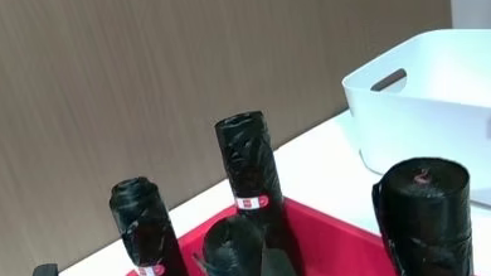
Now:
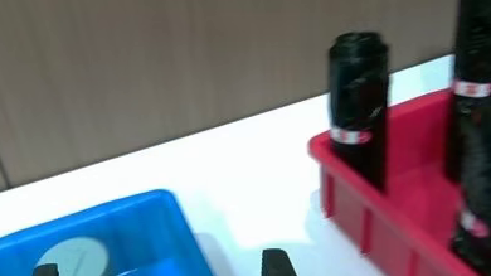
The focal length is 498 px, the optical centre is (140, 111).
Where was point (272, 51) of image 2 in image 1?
[102, 188]
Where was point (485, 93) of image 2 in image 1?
[257, 205]
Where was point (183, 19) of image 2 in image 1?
[8, 178]
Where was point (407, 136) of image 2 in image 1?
hidden
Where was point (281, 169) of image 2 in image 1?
out of view
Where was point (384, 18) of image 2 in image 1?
[197, 138]
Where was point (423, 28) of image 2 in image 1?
hidden
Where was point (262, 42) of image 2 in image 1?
[90, 182]
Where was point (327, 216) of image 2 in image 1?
out of view
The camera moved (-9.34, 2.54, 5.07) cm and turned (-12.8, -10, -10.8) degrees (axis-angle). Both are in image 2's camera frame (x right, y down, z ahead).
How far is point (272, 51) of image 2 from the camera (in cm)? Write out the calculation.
Same point in image 1: (102, 188)
Lens distortion: small
With the camera's turn undone = (102, 188) rotated by (12.8, 10, 10.8) degrees = (186, 76)
Parallax in x = 186 − 272 = -86 px
Pixels from centre = 186 − 140 = 46 px
Depth = (focal length × move right − pixels from centre × move ahead) ÷ parallax = (498 × (-9.34) − 46 × 5.07) ÷ (-86) = (-4651.32 − 233.22) ÷ (-86) = -4884.54 ÷ (-86) = 56.8 cm
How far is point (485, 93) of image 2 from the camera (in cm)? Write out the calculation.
Same point in image 1: (257, 205)
Lens distortion: too large to triangulate
Estimated depth ≈ 38.2 cm
